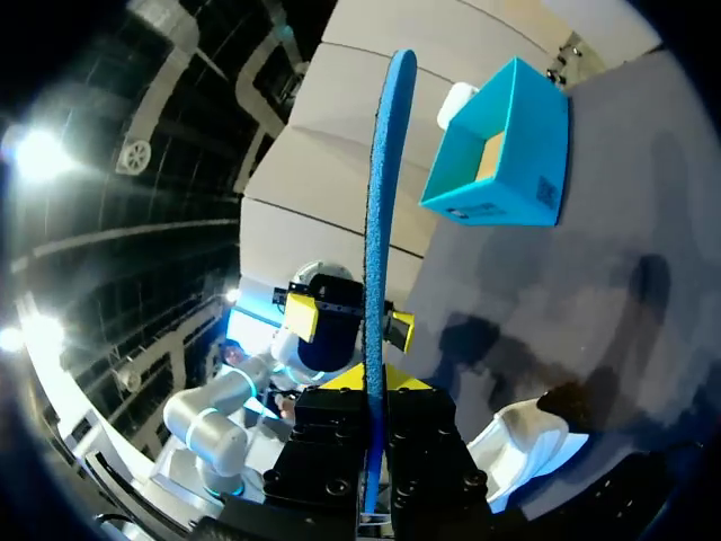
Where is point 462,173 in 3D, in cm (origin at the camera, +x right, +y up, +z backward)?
(25.2, 30.6, -61.5)

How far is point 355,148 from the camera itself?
165.6 centimetres

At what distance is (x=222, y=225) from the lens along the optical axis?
4578 millimetres

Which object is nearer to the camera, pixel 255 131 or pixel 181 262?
pixel 181 262

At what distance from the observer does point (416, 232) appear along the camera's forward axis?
5.477 ft

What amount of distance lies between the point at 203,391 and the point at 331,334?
0.393m

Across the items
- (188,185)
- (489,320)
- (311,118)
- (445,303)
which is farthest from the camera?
(188,185)

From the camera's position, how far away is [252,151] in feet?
14.445

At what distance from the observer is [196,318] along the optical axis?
438.5 cm

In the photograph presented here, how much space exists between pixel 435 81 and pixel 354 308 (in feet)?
6.406

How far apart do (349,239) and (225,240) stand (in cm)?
484.9

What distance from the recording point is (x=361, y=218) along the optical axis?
5.247 feet

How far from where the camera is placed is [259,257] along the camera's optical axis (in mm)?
1768

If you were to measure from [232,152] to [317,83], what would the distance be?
11.994 ft

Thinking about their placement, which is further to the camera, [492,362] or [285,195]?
[285,195]

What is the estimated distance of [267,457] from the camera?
2.233m

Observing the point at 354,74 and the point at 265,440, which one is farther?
the point at 265,440

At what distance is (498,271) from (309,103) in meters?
1.890

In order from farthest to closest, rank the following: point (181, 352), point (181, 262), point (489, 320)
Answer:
point (181, 352)
point (181, 262)
point (489, 320)

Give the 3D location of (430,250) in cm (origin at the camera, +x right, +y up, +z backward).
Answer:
(19.7, 9.6, -83.5)

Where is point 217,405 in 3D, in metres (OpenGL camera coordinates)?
(-0.335, -0.270, -0.366)

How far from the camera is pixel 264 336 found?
186.4 cm

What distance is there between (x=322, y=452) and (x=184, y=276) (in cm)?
541.4
